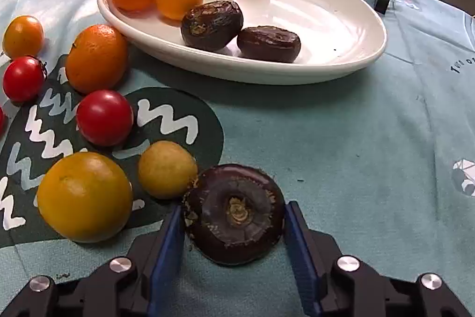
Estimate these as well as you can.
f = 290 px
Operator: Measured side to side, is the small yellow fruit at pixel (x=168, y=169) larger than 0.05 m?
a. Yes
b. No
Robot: b. No
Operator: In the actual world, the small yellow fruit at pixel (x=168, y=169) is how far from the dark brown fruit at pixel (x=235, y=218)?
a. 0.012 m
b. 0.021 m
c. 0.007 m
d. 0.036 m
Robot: d. 0.036 m
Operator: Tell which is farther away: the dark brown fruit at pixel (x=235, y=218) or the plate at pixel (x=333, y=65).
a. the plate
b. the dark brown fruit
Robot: a. the plate
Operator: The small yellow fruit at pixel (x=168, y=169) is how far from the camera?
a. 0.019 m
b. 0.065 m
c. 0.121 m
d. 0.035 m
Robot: c. 0.121 m
